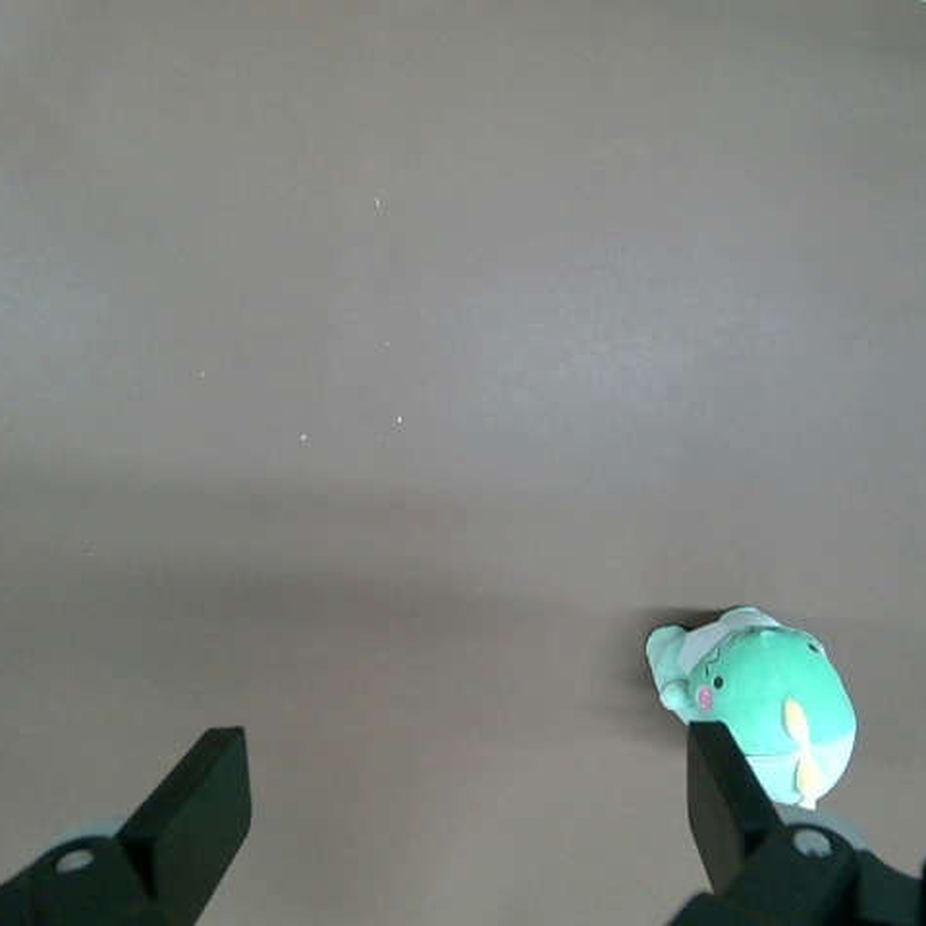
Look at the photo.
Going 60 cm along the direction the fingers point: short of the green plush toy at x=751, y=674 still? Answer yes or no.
no
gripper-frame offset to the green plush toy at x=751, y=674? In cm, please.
right by 16.4 cm / down by 10.9 cm / forward by 30.1 cm
